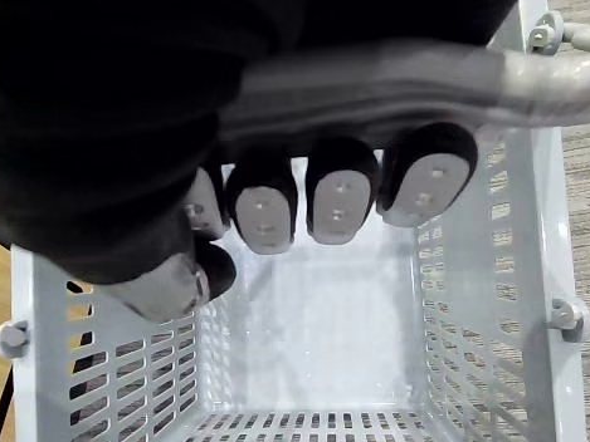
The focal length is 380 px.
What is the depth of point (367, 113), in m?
0.07
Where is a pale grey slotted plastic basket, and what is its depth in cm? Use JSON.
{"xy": [379, 388], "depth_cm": 35.5}
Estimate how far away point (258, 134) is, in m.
0.08
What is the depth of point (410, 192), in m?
0.09
